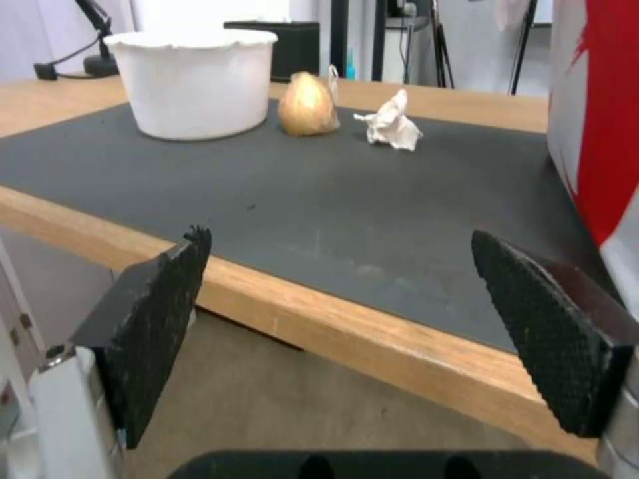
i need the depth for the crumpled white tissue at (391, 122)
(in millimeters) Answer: 408 mm
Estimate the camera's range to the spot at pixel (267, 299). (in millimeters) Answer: 218 mm
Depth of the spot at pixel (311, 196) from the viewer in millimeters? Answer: 323 mm
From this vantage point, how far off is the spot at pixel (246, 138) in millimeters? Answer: 447 mm
